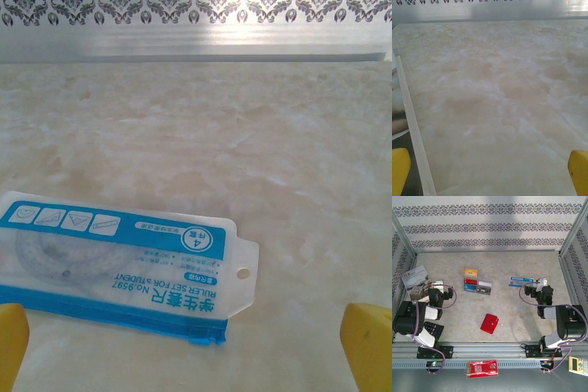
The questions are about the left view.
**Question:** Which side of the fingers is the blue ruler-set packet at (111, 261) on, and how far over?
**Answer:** left: 5 cm

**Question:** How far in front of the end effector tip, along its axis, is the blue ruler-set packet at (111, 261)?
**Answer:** 9 cm

